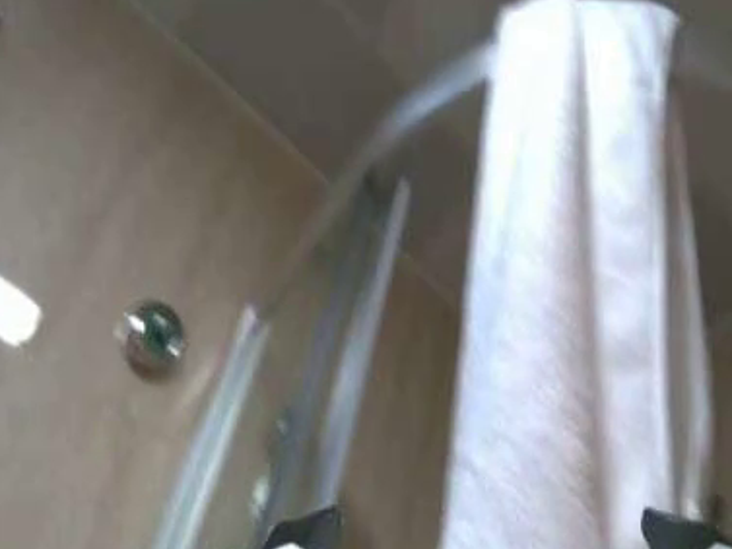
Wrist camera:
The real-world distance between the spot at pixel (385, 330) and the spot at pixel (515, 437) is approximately 104.4 centimetres.
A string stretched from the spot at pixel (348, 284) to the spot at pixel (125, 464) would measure 42.2 centimetres.
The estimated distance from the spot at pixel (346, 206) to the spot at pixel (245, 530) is 39.9 centimetres.
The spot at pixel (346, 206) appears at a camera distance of 94.5 centimetres.
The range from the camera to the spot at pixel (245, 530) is 97.7 centimetres.
